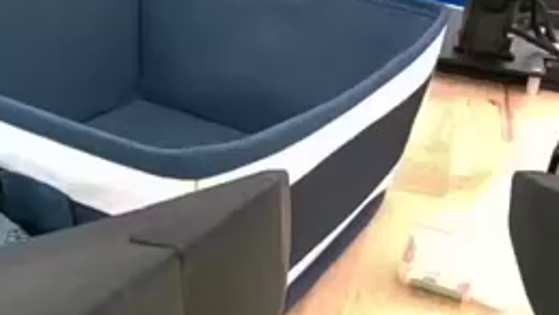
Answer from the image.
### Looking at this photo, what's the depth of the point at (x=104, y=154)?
9.7 inches.

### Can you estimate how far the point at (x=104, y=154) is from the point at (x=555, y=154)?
14.9 inches.

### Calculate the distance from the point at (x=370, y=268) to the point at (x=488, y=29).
15.4 inches.

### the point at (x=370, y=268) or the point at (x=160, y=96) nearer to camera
The point at (x=370, y=268).

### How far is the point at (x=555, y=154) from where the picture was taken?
20.2 inches.

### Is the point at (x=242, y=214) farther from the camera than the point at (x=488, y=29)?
No.

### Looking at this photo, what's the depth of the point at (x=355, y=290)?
15.6 inches.

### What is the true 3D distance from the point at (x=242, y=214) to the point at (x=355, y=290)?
12.8 inches.

